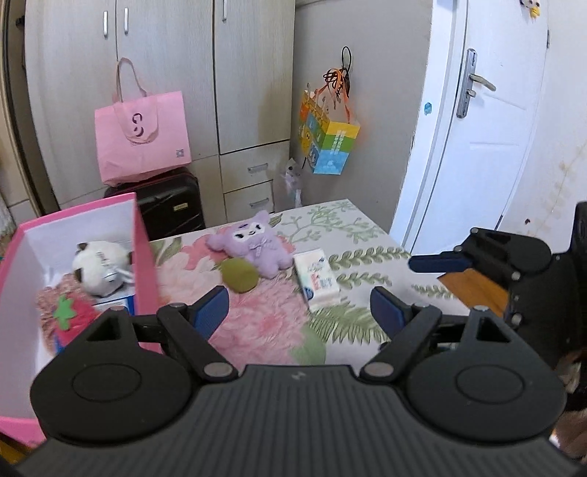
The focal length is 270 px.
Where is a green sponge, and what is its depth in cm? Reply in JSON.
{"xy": [239, 274], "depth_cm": 33.0}
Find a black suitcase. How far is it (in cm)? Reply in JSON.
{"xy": [170, 204], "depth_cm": 81.0}
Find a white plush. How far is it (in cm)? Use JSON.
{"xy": [101, 264], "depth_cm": 27.4}
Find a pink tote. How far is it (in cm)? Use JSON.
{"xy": [141, 136], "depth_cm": 74.1}
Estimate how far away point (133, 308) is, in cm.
29.2
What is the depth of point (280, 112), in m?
1.124
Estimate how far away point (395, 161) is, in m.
0.736
